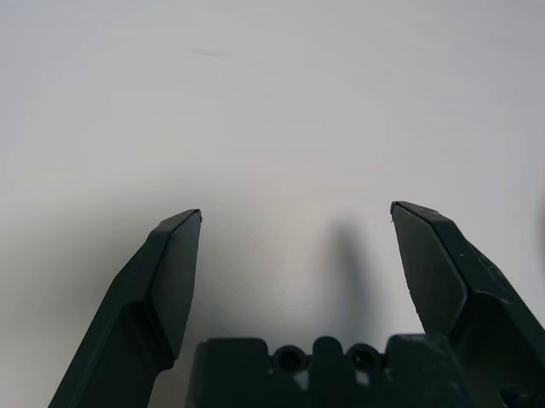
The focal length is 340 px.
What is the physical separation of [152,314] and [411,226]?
0.078 meters

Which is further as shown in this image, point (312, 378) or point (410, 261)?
point (410, 261)

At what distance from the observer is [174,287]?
0.297 ft

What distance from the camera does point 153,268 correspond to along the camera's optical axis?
3.20 inches

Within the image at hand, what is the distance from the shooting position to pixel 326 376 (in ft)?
0.183

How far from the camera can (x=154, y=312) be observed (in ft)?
0.251

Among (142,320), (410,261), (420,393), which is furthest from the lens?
(410,261)

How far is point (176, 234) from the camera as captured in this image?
0.314ft

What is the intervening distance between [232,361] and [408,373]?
30 mm

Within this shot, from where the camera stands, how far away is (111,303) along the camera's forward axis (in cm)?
7.2

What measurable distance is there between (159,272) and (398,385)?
0.185 feet

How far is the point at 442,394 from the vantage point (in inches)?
2.03

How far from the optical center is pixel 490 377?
7.0cm

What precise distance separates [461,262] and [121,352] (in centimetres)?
7.9

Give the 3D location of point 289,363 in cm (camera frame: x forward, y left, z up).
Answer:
(6.3, -0.3, -3.0)

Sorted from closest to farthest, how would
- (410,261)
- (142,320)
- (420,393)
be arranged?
(420,393) → (142,320) → (410,261)

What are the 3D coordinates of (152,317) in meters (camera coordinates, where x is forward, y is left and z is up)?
(0.077, 0.028, -0.026)

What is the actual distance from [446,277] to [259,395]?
5.5 centimetres

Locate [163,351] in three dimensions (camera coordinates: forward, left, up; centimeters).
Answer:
(8.3, 2.7, -3.6)

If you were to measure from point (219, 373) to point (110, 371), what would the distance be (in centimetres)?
2.3

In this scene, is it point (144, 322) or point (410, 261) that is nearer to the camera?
point (144, 322)

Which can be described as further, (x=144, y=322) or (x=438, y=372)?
(x=144, y=322)

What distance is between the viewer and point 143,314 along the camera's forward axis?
74 millimetres
